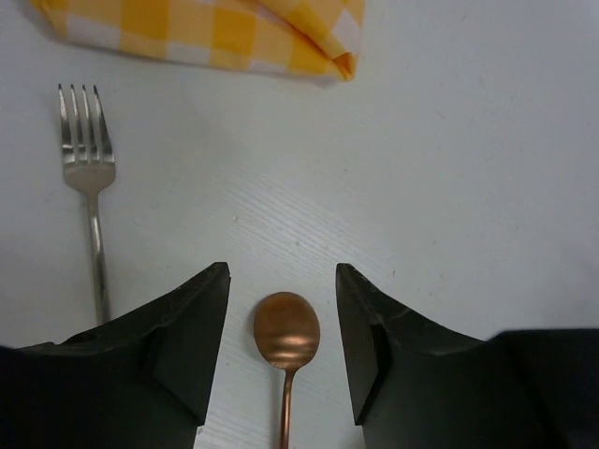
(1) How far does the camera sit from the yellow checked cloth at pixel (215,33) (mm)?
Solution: about 226 millimeters
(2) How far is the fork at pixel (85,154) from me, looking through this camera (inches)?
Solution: about 8.2 inches
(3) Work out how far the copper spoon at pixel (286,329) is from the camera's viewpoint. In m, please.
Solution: about 0.240 meters
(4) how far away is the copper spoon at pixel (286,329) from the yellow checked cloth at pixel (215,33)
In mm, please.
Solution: about 193 millimeters
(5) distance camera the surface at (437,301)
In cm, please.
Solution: about 31.1 centimeters
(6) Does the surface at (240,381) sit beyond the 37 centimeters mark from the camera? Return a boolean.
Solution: false
